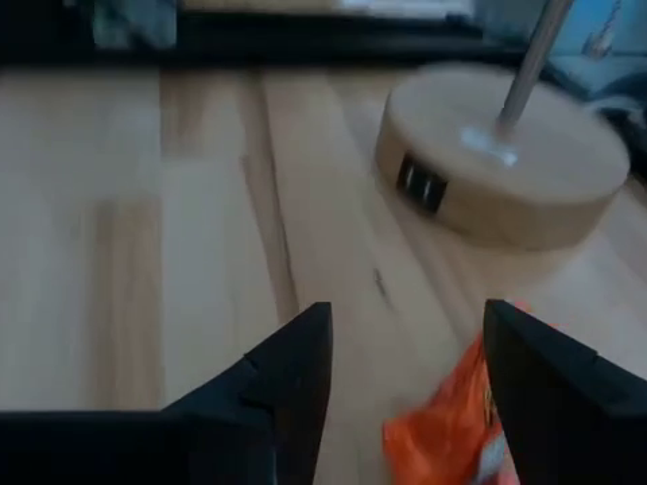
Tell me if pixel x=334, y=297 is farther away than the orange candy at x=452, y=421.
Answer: Yes.
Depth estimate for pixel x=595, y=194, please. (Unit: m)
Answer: 0.203 metres.
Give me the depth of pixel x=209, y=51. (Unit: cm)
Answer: 30.9 centimetres.
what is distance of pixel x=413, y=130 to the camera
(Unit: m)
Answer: 0.226 metres.
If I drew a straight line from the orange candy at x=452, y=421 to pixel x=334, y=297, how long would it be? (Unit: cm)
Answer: 7.2 centimetres.
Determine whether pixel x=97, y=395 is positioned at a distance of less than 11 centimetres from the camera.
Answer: No.
